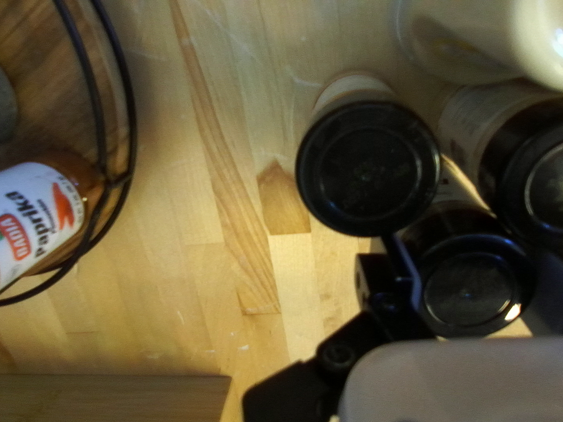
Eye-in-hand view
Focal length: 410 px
What distance separates the white label near (45, 182) from the camera?
about 19.2 centimetres
Point (48, 70) or point (438, 388): which one is farther away from the camera?
point (48, 70)
Kindly provide the distance between the white label near (45, 182) and point (48, 70).
about 5.8 centimetres
From the camera, how far is point (315, 246)?
about 25.8 centimetres
please estimate depth for point (480, 44)
about 9.7 centimetres
depth of point (553, 156)
about 11.6 centimetres
What's the z-distance of point (519, 133) from the camera?
about 12.1 centimetres
